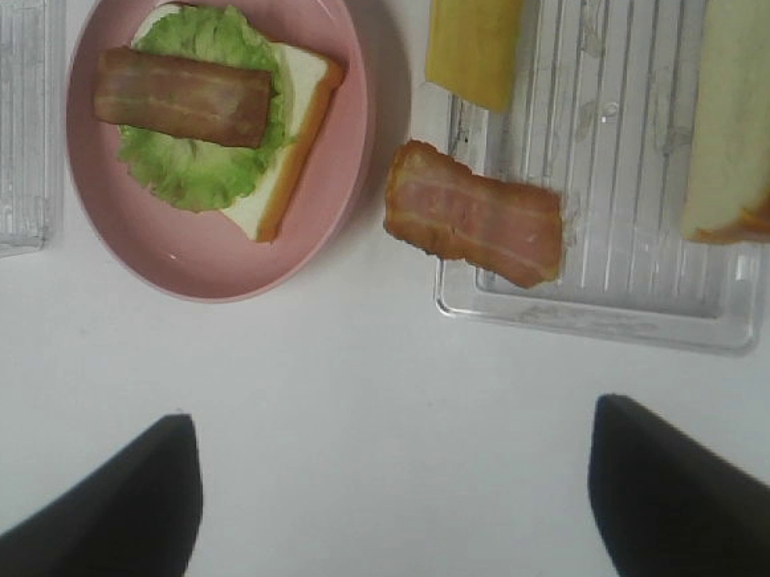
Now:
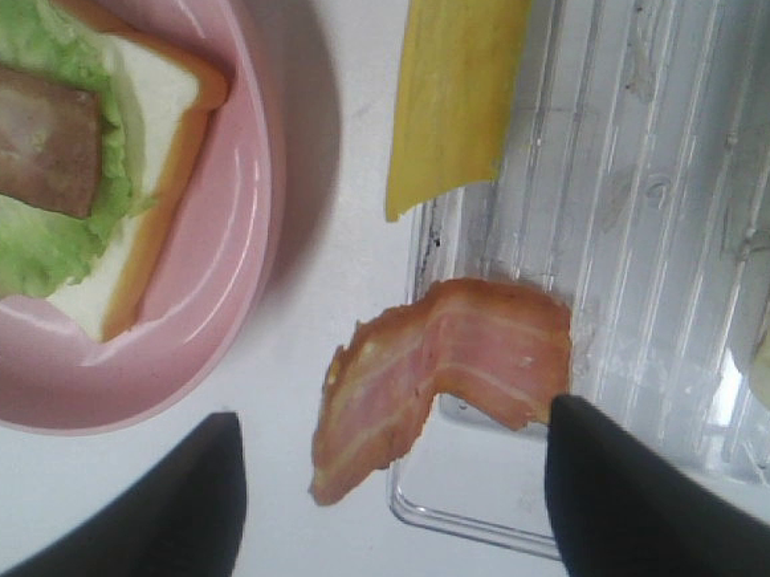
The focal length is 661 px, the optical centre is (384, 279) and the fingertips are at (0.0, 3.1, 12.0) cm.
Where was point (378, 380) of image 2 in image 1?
[424, 187]
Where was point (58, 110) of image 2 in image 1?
[246, 85]
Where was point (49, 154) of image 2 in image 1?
[239, 112]
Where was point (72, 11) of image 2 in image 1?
[259, 31]
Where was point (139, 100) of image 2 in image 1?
[293, 78]
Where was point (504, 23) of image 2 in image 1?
[504, 18]
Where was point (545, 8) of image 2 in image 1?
[530, 10]
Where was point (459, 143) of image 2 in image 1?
[477, 76]
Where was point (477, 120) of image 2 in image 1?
[491, 73]
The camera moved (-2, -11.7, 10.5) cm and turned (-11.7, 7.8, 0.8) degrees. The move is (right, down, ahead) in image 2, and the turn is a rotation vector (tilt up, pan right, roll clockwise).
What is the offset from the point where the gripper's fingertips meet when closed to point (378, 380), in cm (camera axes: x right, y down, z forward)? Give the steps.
Match in image 1: (424, 187)
Lens distortion: small
Corrected for the turn = (424, 187) rotated by (11.7, -7.8, -0.8) degrees = (331, 43)
Parallax in y = 43 - 380 = -337 px
Pixels from centre = 43 - 279 = -236 px
Depth = (focal length * move down - pixels from centre * move ahead) / parallax = (661 * (-11.7) - (-236) * 10.5) / (-337) = (-7733.7 - (-2478)) / (-337) = -5255.7 / (-337) = 15.6 cm
Right of the camera = (x - centre x) * depth / focal length = (378 - 384) * 15.6 / 661 = -0.1 cm
Down from the camera = (y - centre y) * depth / focal length = (380 - 279) * 15.6 / 661 = 2.4 cm
From the fingertips = (right, down, depth) - fingertips = (-0.1, 2.4, 15.6) - (0.0, 3.1, 12.0) = (-0.1, -0.7, 3.6) cm
Between the fingers? no
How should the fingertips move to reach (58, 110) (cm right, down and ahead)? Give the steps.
Match in image 1: (246, 85)
Lens distortion: small
Corrected for the turn = (246, 85) rotated by (11.7, -7.8, -0.8) degrees = (127, -83)
Parallax in y = -83 - 110 = -193 px
Pixels from centre = -83 - 279 = -362 px
Depth = (focal length * move down - pixels from centre * move ahead) / parallax = (661 * (-11.7) - (-362) * 10.5) / (-193) = (-7733.7 - (-3801)) / (-193) = -3932.7 / (-193) = 20.4 cm
Right of the camera ≈ -9.9 cm
Down from the camera ≈ -5.1 cm
From the fingertips = (right, down, depth) - fingertips = (-9.9, -5.1, 20.4) - (0.0, 3.1, 12.0) = (-9.9, -8.2, 8.4) cm
Between the fingers? no
